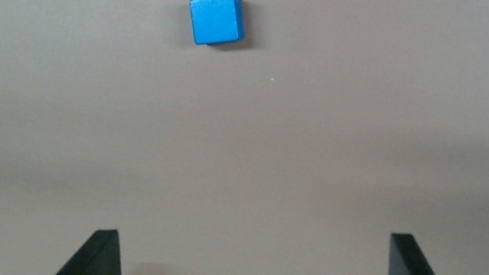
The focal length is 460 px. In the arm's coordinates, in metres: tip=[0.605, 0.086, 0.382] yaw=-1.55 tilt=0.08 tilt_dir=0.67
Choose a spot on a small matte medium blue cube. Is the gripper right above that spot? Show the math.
Small matte medium blue cube: at (217, 16)
Spot straight below the gripper: (292, 110)
Error right in the picture ≈ -0.079 m
Error up in the picture ≈ 0.110 m
Picture right, in the arm's axes = (cos(yaw), sin(yaw)) = (cos(-1.55), sin(-1.55)) = (0.021, -1.000)
Picture up, in the arm's axes = (-sin(yaw), cos(yaw)) = (1.000, 0.021)
Move = error right × picture right + error up × picture up = -0.079 × (0.021, -1.000) + 0.110 × (1.000, 0.021) = (0.108, 0.081) m
Target = tip + move = (0.605, 0.086) + (0.108, 0.081) = (0.713, 0.167) m
Length of the move = √(0.108² + 0.081²) = 0.135 m
Lined up (within 0.02 m)? 0.135 ≥ 0.02, so no
